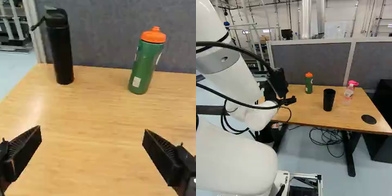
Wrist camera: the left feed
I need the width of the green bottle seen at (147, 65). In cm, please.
6.8cm.

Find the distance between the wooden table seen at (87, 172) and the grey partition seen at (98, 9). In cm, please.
55.6cm.

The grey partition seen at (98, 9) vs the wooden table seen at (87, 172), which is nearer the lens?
The wooden table.

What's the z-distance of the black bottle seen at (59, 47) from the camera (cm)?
41.2cm.

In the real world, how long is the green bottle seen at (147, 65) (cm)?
21.2cm.

